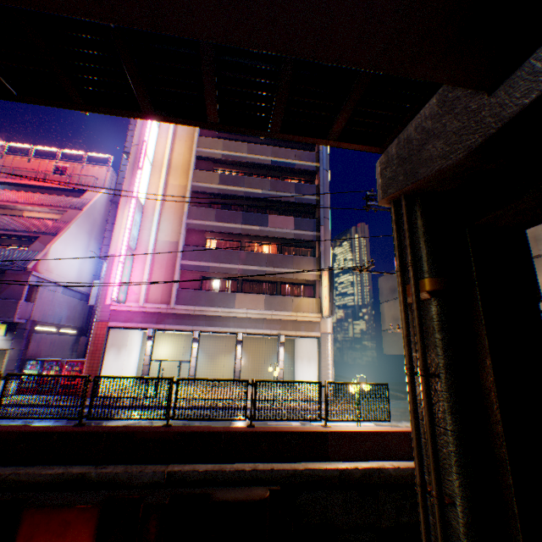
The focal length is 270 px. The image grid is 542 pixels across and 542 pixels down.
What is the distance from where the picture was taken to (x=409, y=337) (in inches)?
283

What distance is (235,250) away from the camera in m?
21.5

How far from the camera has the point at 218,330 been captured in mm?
18219

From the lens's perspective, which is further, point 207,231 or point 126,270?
point 207,231

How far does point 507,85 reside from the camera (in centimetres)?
458

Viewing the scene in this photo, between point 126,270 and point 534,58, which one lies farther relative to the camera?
point 126,270

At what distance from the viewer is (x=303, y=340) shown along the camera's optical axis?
23.1 meters

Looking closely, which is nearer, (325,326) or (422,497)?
(422,497)

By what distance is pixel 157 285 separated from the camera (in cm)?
1839

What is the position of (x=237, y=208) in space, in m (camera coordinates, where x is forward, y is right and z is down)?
(22.47, -2.77, -5.16)

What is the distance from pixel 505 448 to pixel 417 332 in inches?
105

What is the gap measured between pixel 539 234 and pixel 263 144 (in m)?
20.4

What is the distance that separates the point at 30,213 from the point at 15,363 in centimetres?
1336

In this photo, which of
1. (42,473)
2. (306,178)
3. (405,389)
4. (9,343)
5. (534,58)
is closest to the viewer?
(534,58)

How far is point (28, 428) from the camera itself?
6934mm

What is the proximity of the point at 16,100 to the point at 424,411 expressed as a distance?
13.0 meters

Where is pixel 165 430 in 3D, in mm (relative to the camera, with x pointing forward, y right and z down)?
(7230, -2813, 4259)

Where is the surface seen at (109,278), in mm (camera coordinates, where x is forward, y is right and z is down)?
(18094, -10771, 481)

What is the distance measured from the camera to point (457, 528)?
559cm

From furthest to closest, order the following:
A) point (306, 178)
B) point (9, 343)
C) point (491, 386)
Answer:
point (306, 178), point (9, 343), point (491, 386)

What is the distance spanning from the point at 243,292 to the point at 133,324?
7.71 meters

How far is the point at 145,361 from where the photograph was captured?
56.1 feet

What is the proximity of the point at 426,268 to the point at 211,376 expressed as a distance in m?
21.8
